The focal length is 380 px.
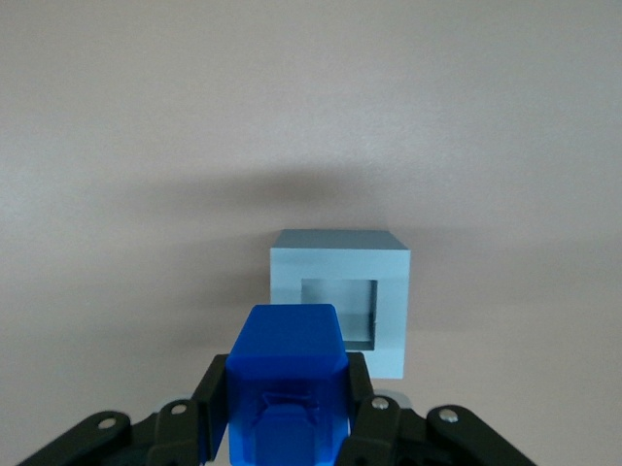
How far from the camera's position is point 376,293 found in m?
0.25

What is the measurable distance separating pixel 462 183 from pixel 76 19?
34.0cm

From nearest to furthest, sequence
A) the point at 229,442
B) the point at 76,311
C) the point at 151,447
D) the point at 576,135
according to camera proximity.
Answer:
the point at 151,447
the point at 229,442
the point at 576,135
the point at 76,311

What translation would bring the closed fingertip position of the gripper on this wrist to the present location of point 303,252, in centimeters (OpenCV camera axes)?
(0.2, -4.1, 8.6)

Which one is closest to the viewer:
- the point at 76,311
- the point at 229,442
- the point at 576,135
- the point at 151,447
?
the point at 151,447

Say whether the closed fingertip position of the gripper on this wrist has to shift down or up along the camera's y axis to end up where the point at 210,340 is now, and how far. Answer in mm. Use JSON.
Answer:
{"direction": "down", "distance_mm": 43}

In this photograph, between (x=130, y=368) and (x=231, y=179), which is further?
(x=130, y=368)

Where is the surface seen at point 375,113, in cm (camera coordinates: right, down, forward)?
(4.9, -9.8, 30.5)

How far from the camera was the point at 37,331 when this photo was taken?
339mm

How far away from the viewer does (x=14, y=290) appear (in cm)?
33.3

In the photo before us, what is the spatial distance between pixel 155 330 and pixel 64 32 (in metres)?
0.26

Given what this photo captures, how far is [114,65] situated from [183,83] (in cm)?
5.8

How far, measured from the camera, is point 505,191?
12.32 inches

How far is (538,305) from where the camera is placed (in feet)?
1.07

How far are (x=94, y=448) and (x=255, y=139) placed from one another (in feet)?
0.83

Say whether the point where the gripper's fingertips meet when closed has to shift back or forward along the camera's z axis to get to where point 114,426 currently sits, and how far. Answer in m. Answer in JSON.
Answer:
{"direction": "back", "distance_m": 0.057}

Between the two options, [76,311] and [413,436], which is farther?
[76,311]

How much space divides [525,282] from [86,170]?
1.278 feet

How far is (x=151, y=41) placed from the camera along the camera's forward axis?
0.30m

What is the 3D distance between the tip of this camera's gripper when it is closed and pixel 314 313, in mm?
40

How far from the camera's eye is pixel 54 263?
32.8cm

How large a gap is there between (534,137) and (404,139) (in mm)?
107

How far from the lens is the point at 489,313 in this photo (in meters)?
0.33

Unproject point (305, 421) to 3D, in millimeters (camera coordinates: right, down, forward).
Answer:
(-3, 64, 127)

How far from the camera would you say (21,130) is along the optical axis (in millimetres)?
310

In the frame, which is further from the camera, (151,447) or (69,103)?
(69,103)

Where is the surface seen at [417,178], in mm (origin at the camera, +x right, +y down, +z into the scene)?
(85, -46, 312)
